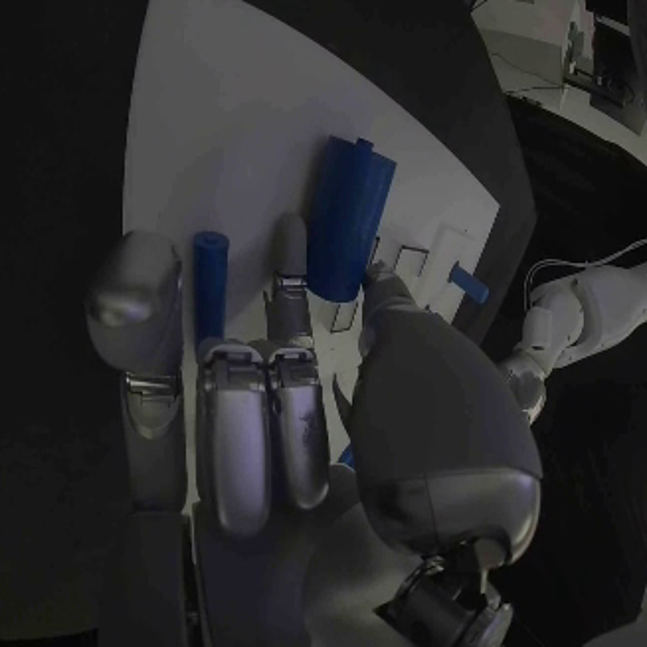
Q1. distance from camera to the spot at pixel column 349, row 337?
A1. roughly 0.209 m

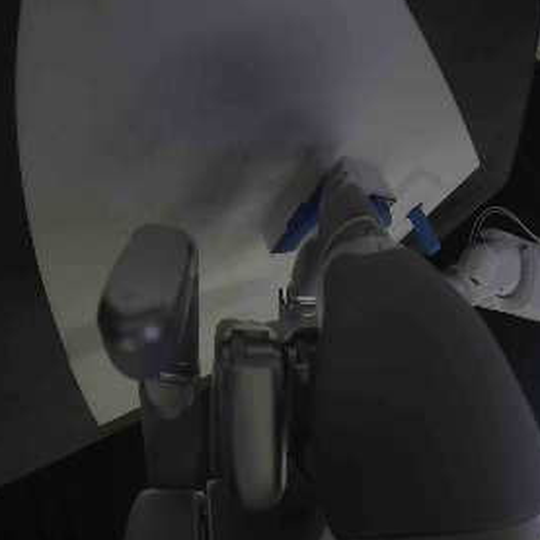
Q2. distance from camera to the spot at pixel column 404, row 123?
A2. roughly 0.135 m

